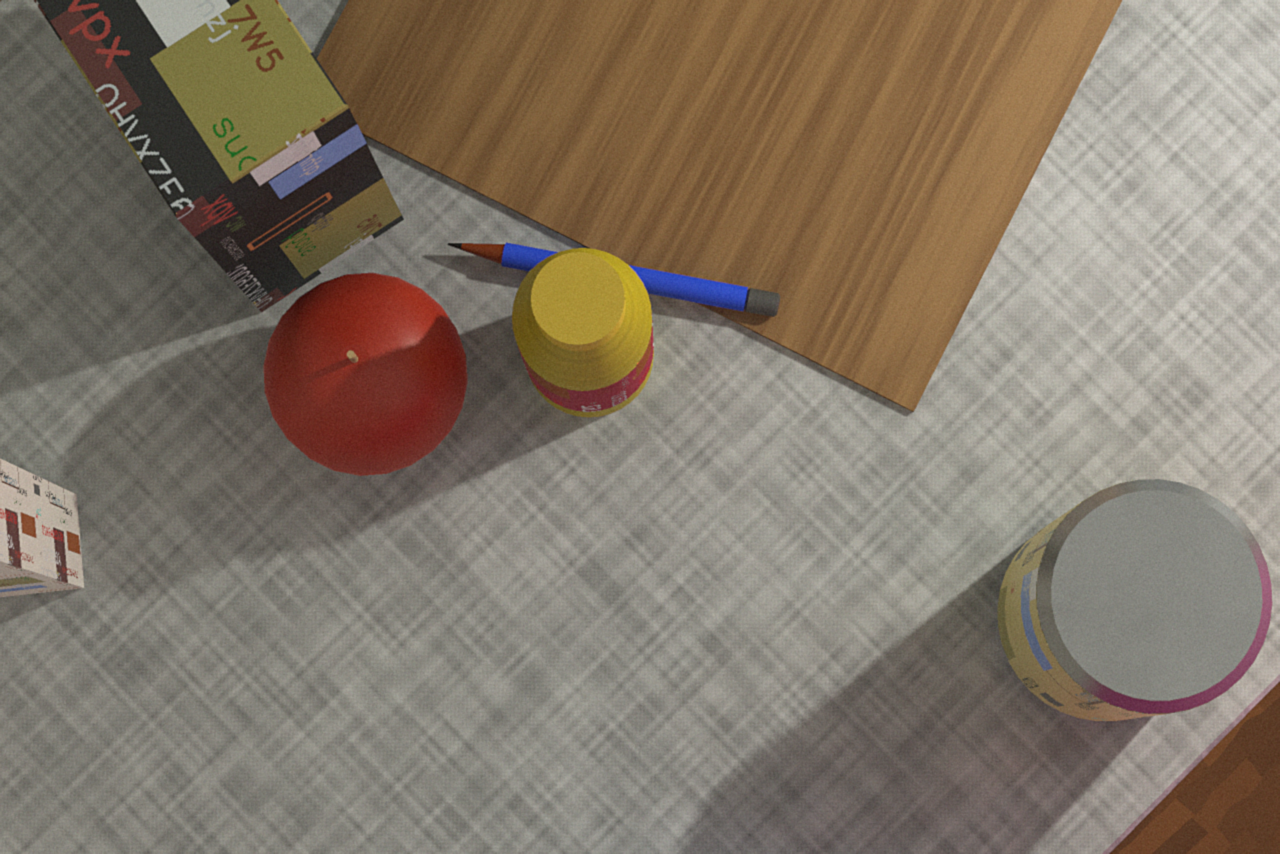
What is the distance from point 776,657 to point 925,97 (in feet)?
0.690

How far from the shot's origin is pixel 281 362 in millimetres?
883

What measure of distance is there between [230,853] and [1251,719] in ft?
3.042

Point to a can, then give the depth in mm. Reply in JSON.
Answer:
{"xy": [1136, 603], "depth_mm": 814}

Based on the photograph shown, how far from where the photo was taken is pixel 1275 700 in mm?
1672

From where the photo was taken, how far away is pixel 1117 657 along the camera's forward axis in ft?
2.662

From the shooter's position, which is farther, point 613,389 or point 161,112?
point 613,389

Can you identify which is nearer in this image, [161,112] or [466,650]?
[161,112]

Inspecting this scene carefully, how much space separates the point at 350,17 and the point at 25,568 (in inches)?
9.55

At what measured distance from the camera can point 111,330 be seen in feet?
3.091

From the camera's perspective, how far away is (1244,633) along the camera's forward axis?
81.2 centimetres

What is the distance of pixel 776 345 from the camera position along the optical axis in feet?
3.076

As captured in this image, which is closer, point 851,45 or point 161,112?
point 161,112

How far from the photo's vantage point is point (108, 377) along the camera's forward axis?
0.940 m

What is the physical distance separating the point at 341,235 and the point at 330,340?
5.3 cm

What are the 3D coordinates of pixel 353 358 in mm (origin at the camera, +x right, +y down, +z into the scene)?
(-95, -23, 865)

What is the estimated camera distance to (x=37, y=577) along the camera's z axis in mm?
875

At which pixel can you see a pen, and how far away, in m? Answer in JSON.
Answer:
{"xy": [649, 276], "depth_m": 0.930}

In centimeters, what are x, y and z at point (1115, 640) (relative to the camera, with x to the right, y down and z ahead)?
(14.8, 6.7, 81.2)
